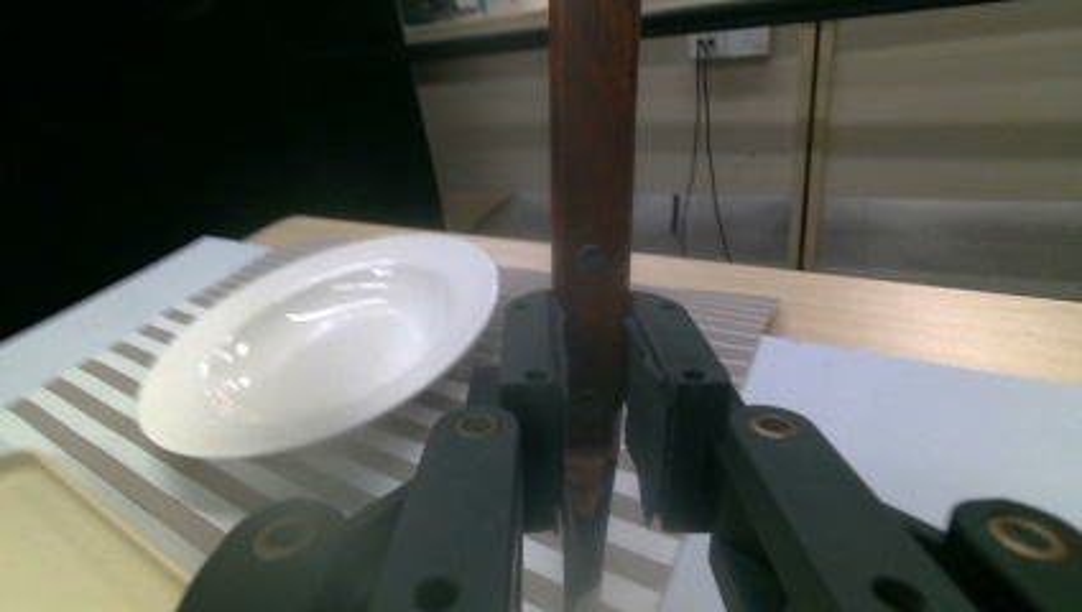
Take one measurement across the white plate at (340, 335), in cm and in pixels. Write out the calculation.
Actual size ~ 20.0 cm
Edges: (141, 426), (493, 270)
Size in pixels = sqrt((493 - 141)**2 + (426 - 270)**2) = 385 px
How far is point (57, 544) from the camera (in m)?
0.26
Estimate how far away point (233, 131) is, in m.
0.99
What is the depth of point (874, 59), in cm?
111.9
